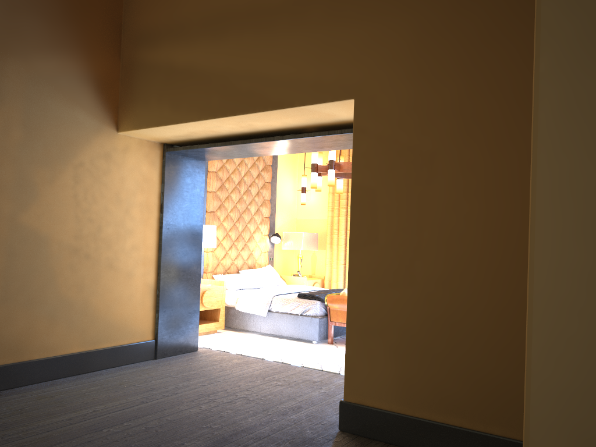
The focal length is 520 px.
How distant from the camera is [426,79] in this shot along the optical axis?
3173 millimetres

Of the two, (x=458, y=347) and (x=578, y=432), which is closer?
(x=578, y=432)

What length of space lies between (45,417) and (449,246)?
2857 mm

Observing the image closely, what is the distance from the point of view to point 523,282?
2.82 metres

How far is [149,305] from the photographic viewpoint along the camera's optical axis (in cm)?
519

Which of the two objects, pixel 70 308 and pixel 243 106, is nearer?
pixel 243 106

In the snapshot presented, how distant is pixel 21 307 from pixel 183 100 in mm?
2123

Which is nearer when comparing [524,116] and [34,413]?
[524,116]

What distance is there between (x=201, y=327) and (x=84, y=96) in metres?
3.17

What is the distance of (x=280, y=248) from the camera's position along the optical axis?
358 inches

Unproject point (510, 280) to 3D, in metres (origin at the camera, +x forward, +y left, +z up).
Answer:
(2.86, -1.18, -0.25)

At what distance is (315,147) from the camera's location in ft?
15.5

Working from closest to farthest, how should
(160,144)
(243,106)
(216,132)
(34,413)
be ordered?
(34,413), (243,106), (216,132), (160,144)

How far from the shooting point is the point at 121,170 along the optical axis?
4.88 metres

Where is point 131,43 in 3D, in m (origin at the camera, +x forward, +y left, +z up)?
(4.77, 1.54, 1.76)

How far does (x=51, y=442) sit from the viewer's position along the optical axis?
3.03 m

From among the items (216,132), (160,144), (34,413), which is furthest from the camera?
(160,144)

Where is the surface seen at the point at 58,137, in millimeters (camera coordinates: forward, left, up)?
(4344, 2016, 819)

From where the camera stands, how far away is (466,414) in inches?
117

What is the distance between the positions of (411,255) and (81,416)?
8.02 feet

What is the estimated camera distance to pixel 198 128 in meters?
4.52

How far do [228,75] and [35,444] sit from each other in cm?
288

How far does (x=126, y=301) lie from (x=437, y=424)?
10.4 feet
